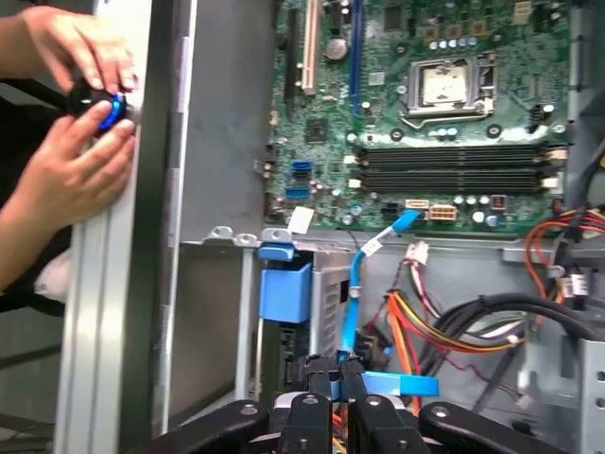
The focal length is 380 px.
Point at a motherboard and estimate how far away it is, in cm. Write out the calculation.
Location: (425, 106)
Edge pixels: (271, 110), (566, 118)
Apparent size = √((566 - 271)² + (118 - 110)²) = 295 px
Actual size ≈ 24.8 cm
Distance = focal length × actual size / apparent size = 380 × 24.8 / 295 = 31.9 cm
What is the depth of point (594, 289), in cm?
22.4
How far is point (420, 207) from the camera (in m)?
0.307
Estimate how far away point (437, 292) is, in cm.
31.4
